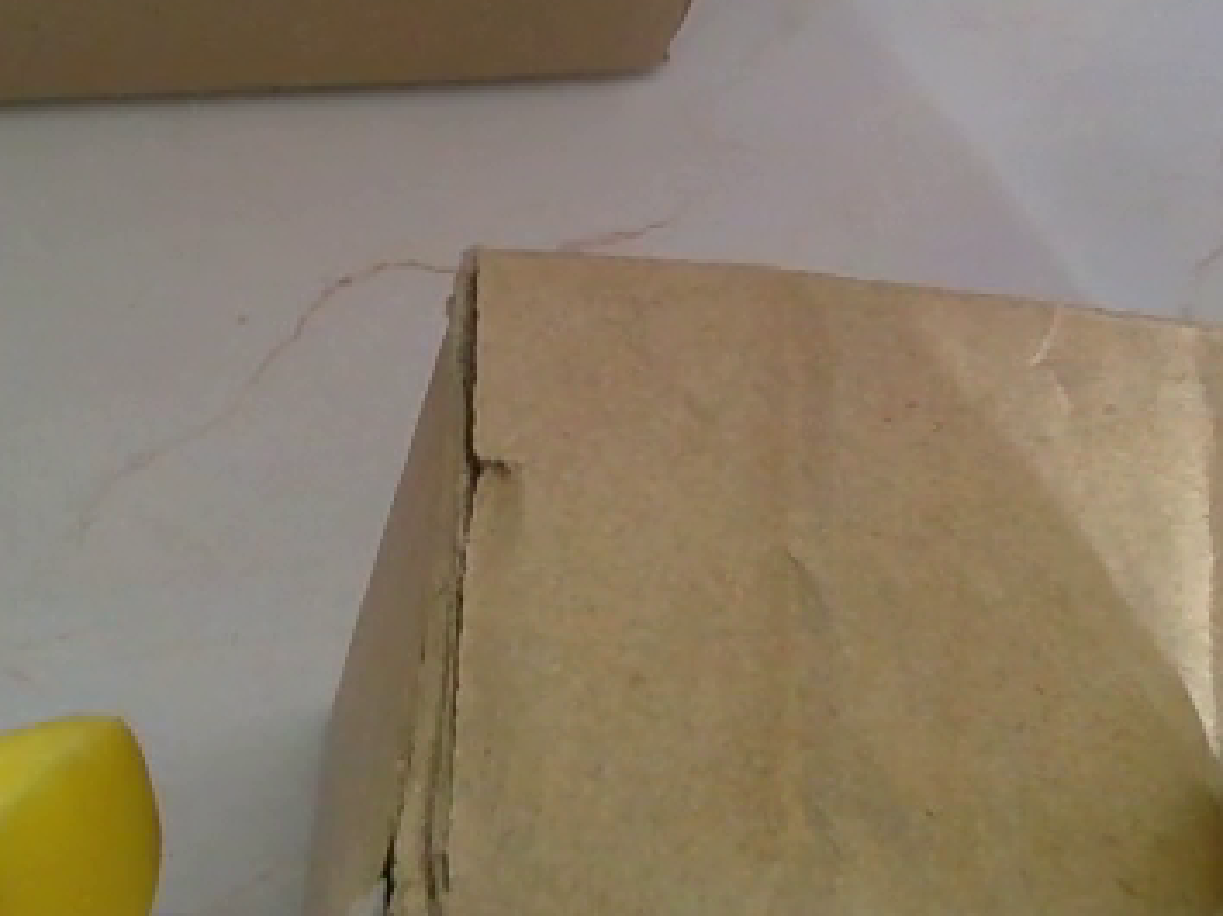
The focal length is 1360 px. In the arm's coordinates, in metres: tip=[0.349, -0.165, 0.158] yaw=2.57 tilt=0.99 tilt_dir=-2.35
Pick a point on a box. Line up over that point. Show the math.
Box: pixel (827, 634)
Spot straight below the gripper: (694, 784)
Error right in the picture: about 0.006 m
Error up in the picture: about 0.009 m
Picture right, in the arm's axes = (cos(yaw), sin(yaw)) = (cos(2.57), sin(2.57)) = (-0.841, 0.541)
Picture up, in the arm's axes = (-sin(yaw), cos(yaw)) = (-0.541, -0.841)
Move = error right * picture right + error up * picture up = 0.006 * (-0.841, 0.541) + 0.009 * (-0.541, -0.841) = (-0.010, -0.004) m
Target = tip + move = (0.349, -0.165) + (-0.010, -0.004) = (0.339, -0.169) m
Distance to move = sqrt((-0.010)^2 + (-0.004)^2) = 0.011 m
Lined up before the move (within 0.02 m)? 0.011 < 0.02, so yes
